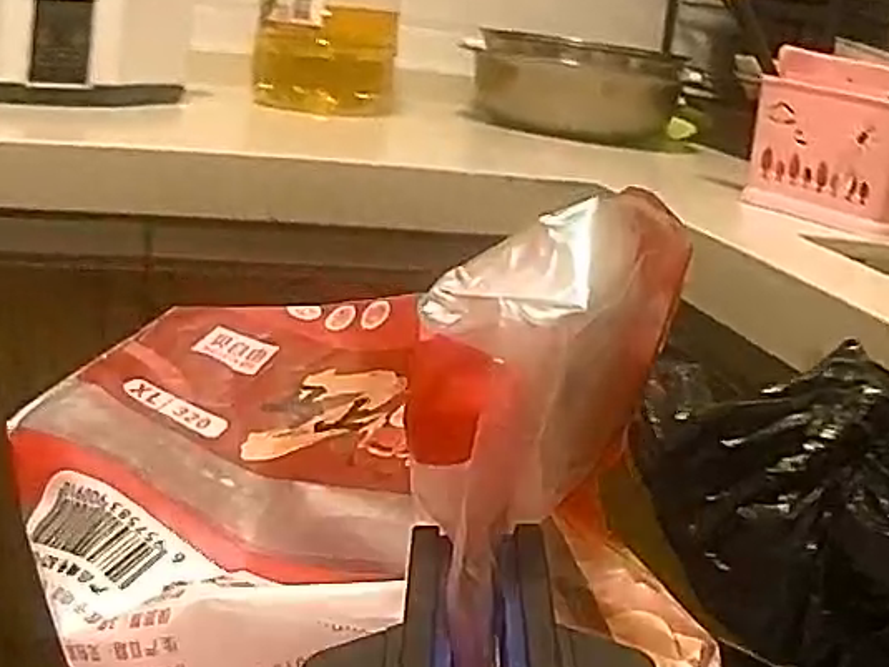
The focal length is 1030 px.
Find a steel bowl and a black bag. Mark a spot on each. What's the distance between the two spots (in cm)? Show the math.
Steel bowl: pixel (577, 82), depth ≈ 113.6 cm
Black bag: pixel (883, 509), depth ≈ 15.0 cm
Difference in the image plane ≈ 29.6 cm
Depth difference = 113.6 - 15.0 = 98.6 cm
Distance = sqrt(difference in the image plane^2 + depth difference^2) = sqrt(29.6^2 + 98.6^2) = 102.9 cm
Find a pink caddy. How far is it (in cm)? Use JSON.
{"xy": [841, 138], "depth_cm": 78.2}
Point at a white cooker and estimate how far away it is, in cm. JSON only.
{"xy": [60, 34], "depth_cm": 86.9}
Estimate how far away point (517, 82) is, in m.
1.158
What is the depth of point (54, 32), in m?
0.866
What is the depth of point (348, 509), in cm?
13.7
